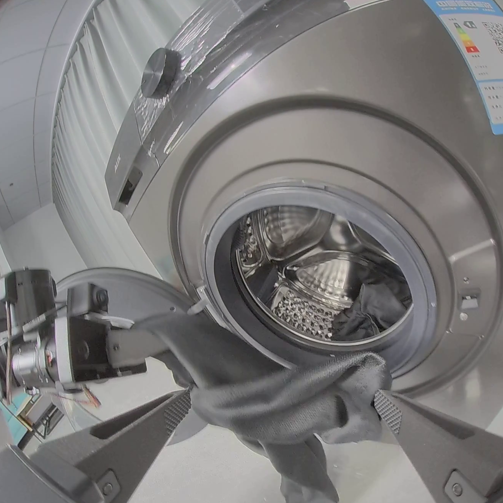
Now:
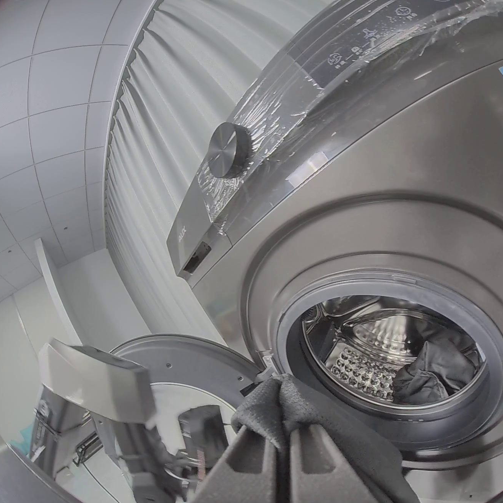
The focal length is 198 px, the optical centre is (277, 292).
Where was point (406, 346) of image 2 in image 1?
[347, 294]
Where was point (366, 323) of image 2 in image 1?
[309, 267]
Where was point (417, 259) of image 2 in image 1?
[329, 166]
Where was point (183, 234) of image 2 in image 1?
[118, 163]
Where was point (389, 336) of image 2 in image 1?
[332, 283]
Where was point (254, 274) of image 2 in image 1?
[182, 196]
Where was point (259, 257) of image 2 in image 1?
[184, 176]
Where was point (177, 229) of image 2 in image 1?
[114, 159]
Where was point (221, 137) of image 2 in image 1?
[154, 61]
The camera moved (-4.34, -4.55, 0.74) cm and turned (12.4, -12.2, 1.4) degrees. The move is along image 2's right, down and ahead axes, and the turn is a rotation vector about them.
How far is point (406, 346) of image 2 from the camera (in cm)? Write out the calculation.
Same point in image 1: (347, 294)
Lens distortion: too large to triangulate
Depth by eye: about 50.6 cm
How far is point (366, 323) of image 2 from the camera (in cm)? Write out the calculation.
Same point in image 1: (309, 267)
Lens distortion: too large to triangulate
Depth by eye: about 54.2 cm
